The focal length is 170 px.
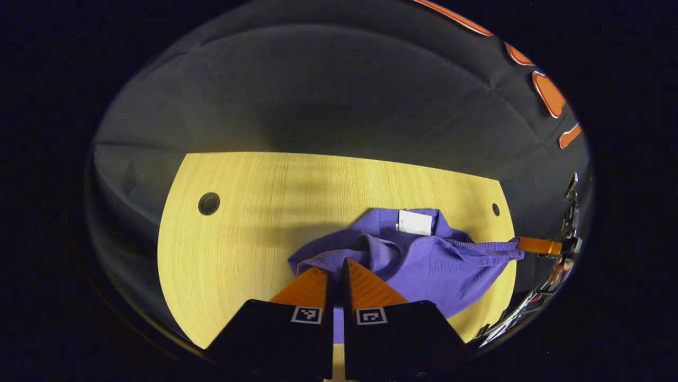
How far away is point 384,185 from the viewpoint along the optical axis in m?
0.368

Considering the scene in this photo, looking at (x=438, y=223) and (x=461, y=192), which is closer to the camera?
(x=438, y=223)

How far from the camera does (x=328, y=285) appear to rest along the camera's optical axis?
103mm

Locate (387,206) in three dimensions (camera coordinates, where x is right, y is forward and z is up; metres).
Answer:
(0.102, 0.343, -0.028)

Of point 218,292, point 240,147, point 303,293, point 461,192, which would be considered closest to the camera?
point 303,293

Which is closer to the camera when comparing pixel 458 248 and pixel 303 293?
pixel 303 293

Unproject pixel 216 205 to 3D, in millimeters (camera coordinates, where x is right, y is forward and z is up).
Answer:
(-249, 282, -25)

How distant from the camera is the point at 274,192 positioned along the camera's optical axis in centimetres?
31.8

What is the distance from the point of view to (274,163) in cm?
34.8

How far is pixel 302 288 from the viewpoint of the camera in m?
0.095

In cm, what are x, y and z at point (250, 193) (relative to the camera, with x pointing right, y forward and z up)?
(-17.7, 30.8, 0.2)

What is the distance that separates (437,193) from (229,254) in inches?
19.20

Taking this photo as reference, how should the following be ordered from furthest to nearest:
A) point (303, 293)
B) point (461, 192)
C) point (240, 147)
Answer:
1. point (461, 192)
2. point (240, 147)
3. point (303, 293)

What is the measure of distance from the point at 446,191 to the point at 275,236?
42.9 cm

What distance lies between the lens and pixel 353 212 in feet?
1.069

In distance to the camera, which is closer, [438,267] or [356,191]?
[438,267]

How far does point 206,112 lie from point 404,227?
446 mm

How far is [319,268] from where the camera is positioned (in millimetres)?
126

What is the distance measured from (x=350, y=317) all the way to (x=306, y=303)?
2.7cm

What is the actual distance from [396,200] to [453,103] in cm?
25.1

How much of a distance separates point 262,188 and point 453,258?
41.3cm

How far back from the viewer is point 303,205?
1.038 ft

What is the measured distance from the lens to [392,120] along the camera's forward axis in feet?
0.785
